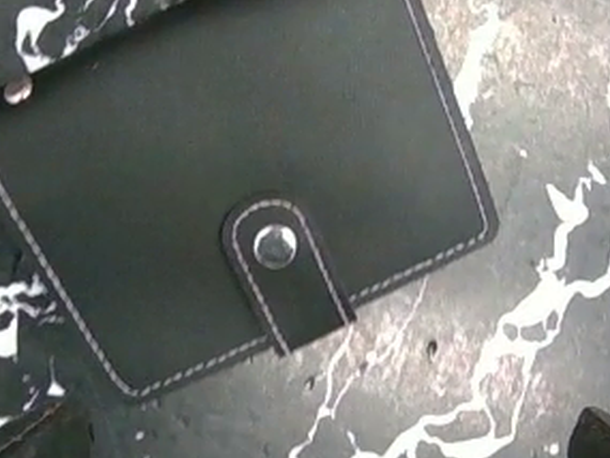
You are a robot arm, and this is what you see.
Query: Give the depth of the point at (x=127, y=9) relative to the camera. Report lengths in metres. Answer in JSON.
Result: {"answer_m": 0.20}
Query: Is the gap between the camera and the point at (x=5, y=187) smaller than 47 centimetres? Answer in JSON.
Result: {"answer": true}
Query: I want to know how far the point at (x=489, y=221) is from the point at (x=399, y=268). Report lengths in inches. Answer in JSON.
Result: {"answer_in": 1}
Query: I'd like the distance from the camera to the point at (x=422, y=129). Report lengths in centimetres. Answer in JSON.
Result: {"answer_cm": 19}
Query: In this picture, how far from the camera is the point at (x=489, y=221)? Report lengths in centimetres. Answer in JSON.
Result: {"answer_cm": 20}
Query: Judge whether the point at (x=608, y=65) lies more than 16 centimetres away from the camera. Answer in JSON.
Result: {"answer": true}
